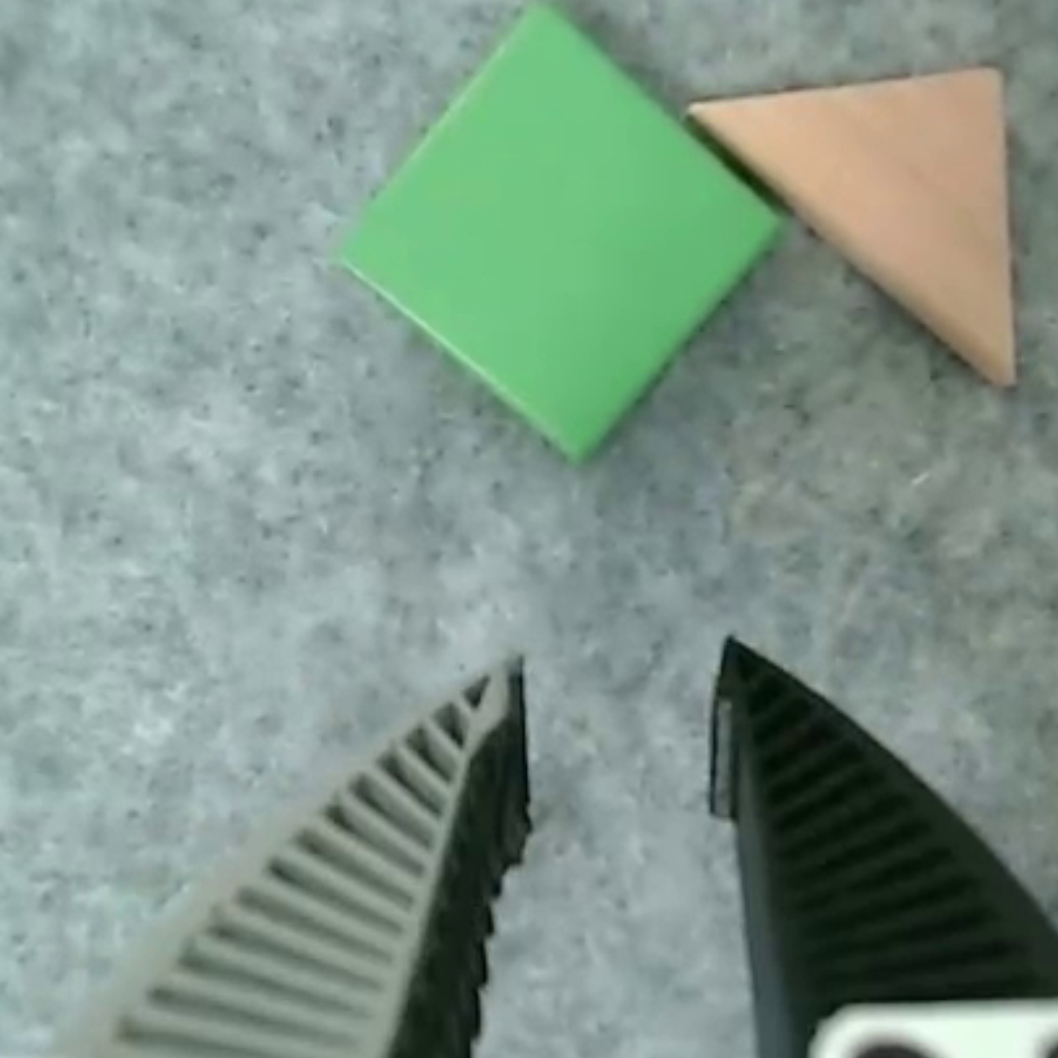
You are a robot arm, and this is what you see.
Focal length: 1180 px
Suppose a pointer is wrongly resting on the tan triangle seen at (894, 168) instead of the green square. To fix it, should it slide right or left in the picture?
left

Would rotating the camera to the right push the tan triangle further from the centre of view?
no

